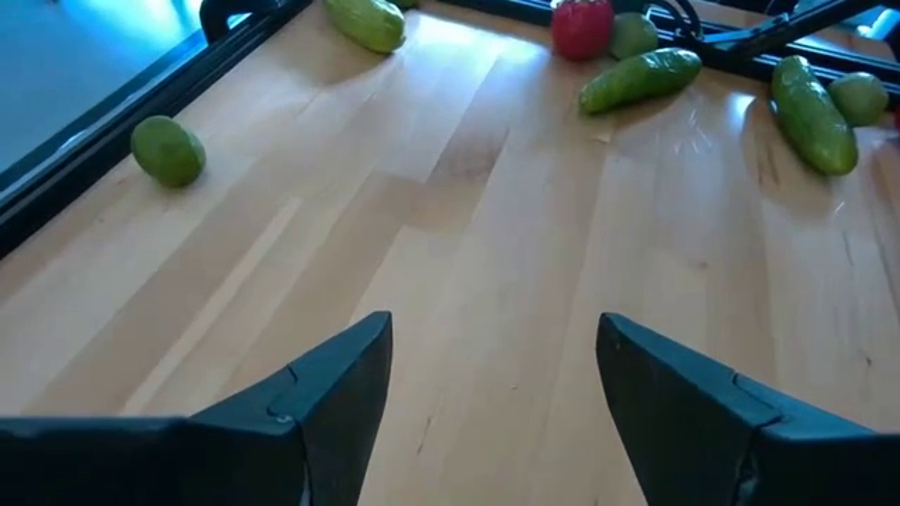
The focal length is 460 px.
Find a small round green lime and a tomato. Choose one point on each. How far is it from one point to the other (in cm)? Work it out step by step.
Small round green lime: at (166, 148), depth ~ 34.3 cm
Tomato: at (588, 44), depth ~ 50.4 cm
Difference across the image ~ 39.9 cm
Depth difference = 50.4 - 34.3 = 16.1 cm
Distance = sqrt(difference across the image**2 + depth difference**2) = sqrt(39.9**2 + 16.1**2) = 43.0 cm
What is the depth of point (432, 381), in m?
0.287
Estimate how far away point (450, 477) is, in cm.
25.6
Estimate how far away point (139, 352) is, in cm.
28.5
